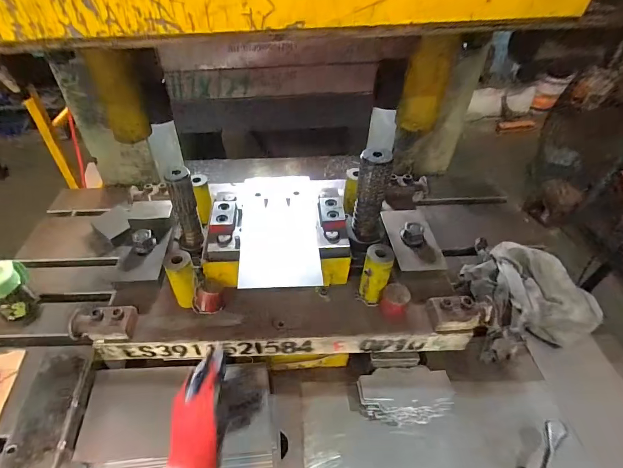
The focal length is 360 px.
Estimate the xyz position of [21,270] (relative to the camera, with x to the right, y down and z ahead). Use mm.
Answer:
(-573, 72, 647)

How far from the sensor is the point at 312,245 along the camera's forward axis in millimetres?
557

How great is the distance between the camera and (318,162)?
4.901 feet

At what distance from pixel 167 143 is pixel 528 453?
1.131 metres

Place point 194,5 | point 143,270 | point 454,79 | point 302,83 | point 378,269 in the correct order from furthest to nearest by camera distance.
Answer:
point 454,79 → point 143,270 → point 378,269 → point 302,83 → point 194,5

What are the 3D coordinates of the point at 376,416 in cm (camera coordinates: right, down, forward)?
(9.8, 28.1, 56.1)

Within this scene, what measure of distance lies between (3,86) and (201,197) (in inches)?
14.63

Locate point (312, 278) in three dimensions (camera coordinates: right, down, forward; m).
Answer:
(-0.001, 0.064, 0.513)

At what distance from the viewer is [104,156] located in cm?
90.8

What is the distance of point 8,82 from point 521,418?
80.0 centimetres

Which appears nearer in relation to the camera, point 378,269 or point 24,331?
point 378,269

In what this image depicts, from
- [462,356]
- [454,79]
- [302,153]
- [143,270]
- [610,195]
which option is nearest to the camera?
[143,270]

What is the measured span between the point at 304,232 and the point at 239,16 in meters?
0.454

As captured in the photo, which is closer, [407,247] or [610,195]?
[407,247]

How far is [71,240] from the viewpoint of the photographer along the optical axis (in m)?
0.876

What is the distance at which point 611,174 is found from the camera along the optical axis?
227.2 centimetres

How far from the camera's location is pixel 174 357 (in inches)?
21.36

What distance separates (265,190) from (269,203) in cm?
4.5

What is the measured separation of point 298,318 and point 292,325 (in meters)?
0.015

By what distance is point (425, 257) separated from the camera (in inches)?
25.48

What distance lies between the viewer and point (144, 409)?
1.630ft

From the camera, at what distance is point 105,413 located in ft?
1.547
